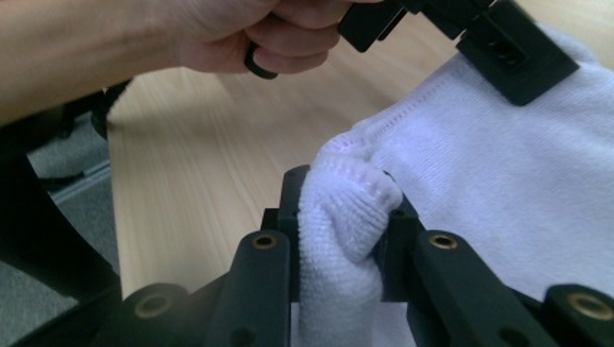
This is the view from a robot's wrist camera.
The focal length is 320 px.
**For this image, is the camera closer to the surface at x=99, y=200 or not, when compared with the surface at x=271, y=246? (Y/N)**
N

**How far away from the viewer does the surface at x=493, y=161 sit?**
6 inches

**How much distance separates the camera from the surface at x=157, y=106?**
11 inches

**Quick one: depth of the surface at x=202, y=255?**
7 inches

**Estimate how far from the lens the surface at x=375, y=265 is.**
3 inches

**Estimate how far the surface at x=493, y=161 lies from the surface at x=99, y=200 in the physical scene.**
49 inches

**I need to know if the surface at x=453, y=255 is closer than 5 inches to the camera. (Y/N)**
Y

